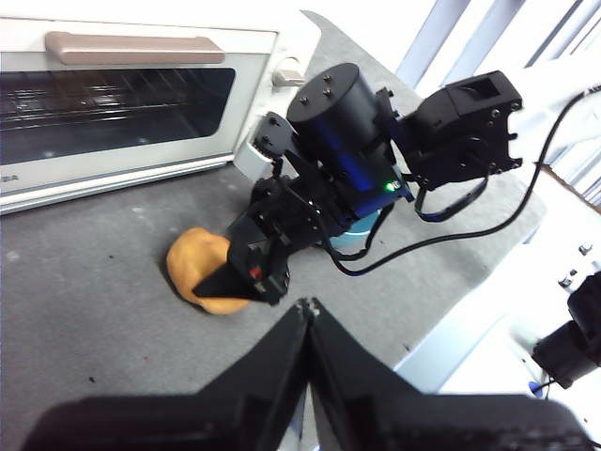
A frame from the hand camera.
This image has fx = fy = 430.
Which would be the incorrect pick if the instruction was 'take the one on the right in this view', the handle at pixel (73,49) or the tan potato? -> The handle
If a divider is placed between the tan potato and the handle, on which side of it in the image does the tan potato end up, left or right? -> Right
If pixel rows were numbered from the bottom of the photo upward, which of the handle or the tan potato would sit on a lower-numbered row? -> The tan potato
